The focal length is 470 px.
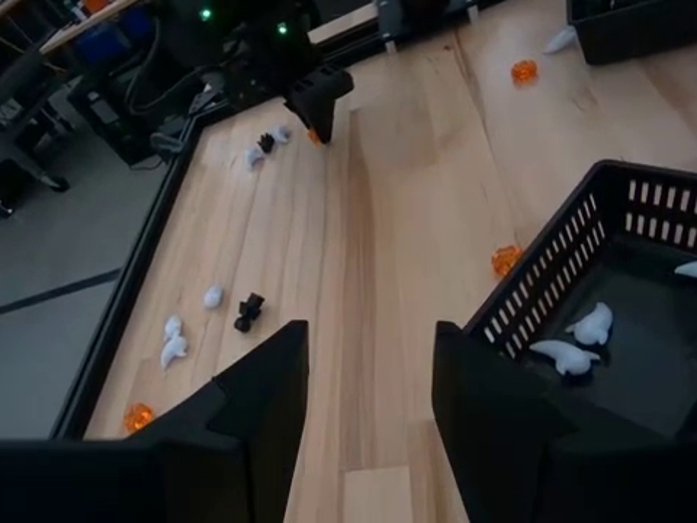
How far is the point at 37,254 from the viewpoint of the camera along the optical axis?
9.018ft

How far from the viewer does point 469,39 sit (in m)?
0.55

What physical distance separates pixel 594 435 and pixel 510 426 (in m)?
0.01

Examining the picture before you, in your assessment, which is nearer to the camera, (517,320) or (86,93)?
(517,320)

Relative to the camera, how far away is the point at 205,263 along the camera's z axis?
48.8 cm

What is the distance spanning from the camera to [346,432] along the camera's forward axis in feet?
0.99

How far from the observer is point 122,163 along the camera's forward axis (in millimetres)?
3096

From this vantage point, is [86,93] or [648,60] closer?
[648,60]

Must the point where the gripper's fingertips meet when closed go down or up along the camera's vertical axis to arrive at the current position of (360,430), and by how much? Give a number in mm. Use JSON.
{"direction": "down", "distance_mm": 88}

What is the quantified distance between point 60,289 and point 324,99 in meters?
2.43

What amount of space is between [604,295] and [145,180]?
2881mm

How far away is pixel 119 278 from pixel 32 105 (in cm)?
372.2

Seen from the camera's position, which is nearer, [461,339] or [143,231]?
[461,339]

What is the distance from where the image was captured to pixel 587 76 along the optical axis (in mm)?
426

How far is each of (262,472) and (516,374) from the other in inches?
1.71

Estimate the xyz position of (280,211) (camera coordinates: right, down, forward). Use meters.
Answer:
(-0.071, -0.052, 0.491)

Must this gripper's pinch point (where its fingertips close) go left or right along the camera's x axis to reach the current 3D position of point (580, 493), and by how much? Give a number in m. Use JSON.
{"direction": "right", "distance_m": 0.020}

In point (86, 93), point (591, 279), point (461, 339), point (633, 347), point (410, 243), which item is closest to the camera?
point (461, 339)

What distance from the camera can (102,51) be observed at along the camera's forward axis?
288.3cm

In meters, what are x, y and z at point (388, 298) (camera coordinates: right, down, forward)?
(0.030, 0.028, 0.359)

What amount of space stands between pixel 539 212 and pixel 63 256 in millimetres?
2844

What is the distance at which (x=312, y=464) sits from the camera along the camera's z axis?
0.977 feet

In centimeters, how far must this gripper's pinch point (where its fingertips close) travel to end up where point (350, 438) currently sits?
21.0

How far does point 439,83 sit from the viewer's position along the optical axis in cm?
52.0

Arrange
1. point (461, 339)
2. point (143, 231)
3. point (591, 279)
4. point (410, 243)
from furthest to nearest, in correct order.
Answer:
point (143, 231)
point (410, 243)
point (591, 279)
point (461, 339)

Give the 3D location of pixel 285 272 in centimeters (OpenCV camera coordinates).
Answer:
(-5.8, 1.0, 42.8)

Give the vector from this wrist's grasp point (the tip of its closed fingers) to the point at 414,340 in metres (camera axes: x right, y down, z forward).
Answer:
(0.039, 0.035, 0.216)
